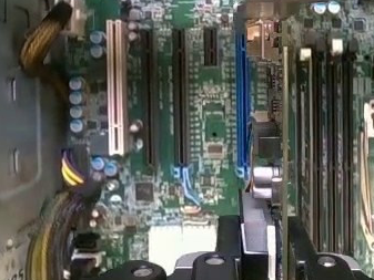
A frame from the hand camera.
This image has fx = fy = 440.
| the surface at [97, 273] observed depth | 30.8 cm |
| the surface at [205, 113] ↔ the surface at [179, 91] distance | 2.3 cm |
| the surface at [205, 113] z distance from camera | 29.1 cm |
